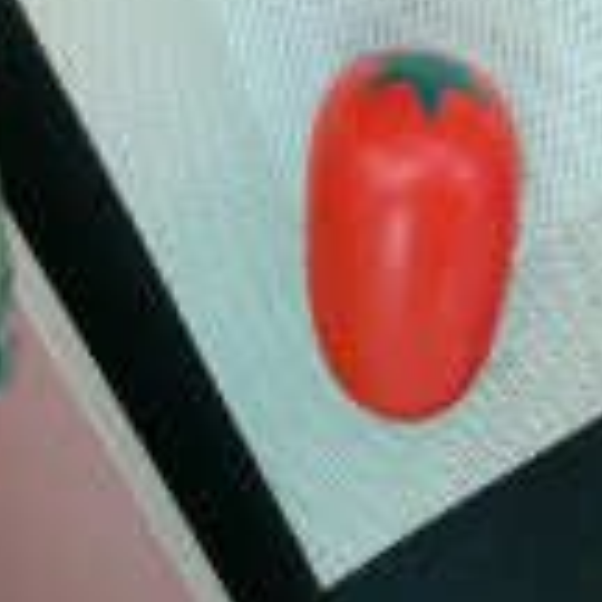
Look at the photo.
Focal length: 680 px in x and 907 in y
Relative to the camera, the spot at (x=164, y=19) sits at a depth of 0.17 m.
Looking through the camera, the tomato at (x=415, y=231) is about 0.13 m away.
The actual distance between the tomato at (x=415, y=231) and the spot at (x=482, y=593) is close to 0.12 m.
The distance between the camera and the spot at (x=392, y=108) comes out to 0.13 m.
From where the picture was taken, the spot at (x=153, y=13) is about 0.17 m away.
In this photo, of the spot at (x=353, y=192) and the spot at (x=75, y=147), the more distant one is the spot at (x=75, y=147).
